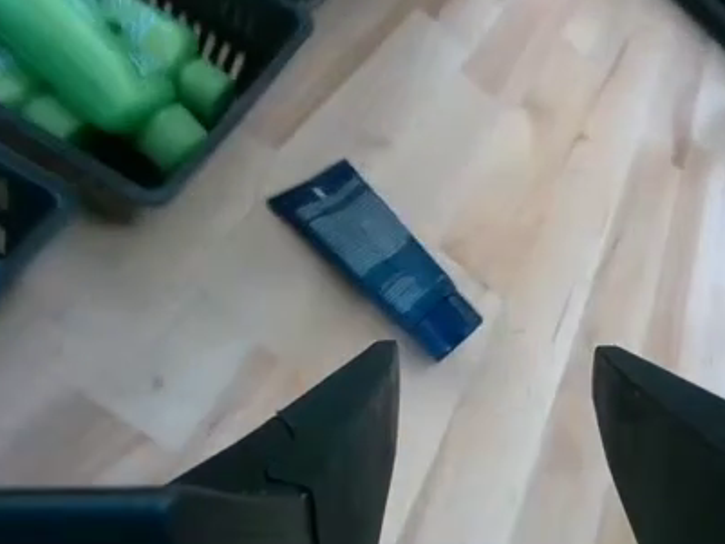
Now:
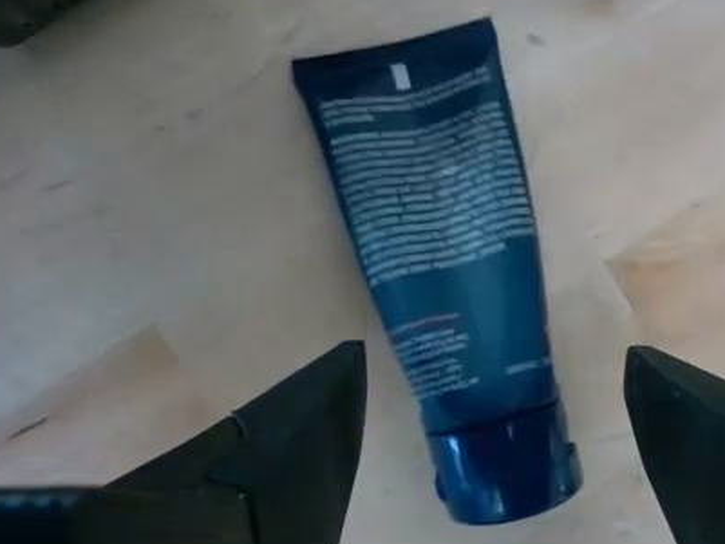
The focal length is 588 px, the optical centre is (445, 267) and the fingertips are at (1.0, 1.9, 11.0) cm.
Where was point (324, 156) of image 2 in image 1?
[307, 234]
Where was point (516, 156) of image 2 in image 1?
[387, 209]
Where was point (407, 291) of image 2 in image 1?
[378, 271]
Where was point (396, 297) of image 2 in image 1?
[375, 275]
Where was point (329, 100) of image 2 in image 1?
[298, 208]
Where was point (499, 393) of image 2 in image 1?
[440, 290]
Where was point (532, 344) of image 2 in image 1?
[438, 271]
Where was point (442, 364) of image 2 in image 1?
[410, 289]
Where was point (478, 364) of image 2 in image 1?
[424, 284]
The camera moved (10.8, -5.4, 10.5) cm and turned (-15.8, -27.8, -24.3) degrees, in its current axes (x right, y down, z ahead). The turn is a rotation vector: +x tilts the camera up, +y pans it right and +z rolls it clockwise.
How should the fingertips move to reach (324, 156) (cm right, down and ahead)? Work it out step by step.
Match in image 1: (307, 234)
Lens distortion: small
Without the rotation = (307, 234) rotated by (15.8, 27.8, 24.3) degrees = (657, 69)
Parallax in x = 657 - 324 = 333 px
Pixels from centre = 657 - 445 = 212 px
Depth = (focal length × move right - pixels from centre × move ahead) / parallax = (588 × 10.8 - 212 × 10.5) / 333 = (6350.4 - 2226) / 333 = 4124.4 / 333 = 12.4 cm
Right of the camera = (x - centre x) × depth / focal length = (324 - 445) × 12.4 / 588 = -2.6 cm
Down from the camera = (y - centre y) × depth / focal length = (156 - 267) × 12.4 / 588 = -2.3 cm
Offset = (right, down, depth) - fingertips = (-2.6, -2.3, 12.4) - (1.0, 1.9, 11.0) = (-3.6, -4.2, 1.4) cm
Between the fingers? no
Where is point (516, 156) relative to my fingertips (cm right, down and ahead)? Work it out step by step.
Match in image 1: (387, 209)
Lens distortion: small
Without the rotation = (387, 209) rotated by (15.8, 27.8, 24.3) degrees = (759, 70)
Parallax in x = 759 - 516 = 243 px
Pixels from centre = 759 - 445 = 314 px
Depth = (focal length × move right - pixels from centre × move ahead) / parallax = (588 × 10.8 - 314 × 10.5) / 243 = (6350.4 - 3297) / 243 = 3053.4 / 243 = 12.6 cm
Right of the camera = (x - centre x) × depth / focal length = (516 - 445) × 12.6 / 588 = 1.5 cm
Down from the camera = (y - centre y) × depth / focal length = (156 - 267) × 12.6 / 588 = -2.4 cm
Offset = (right, down, depth) - fingertips = (1.5, -2.4, 12.6) - (1.0, 1.9, 11.0) = (0.5, -4.3, 1.6) cm
Between the fingers? no
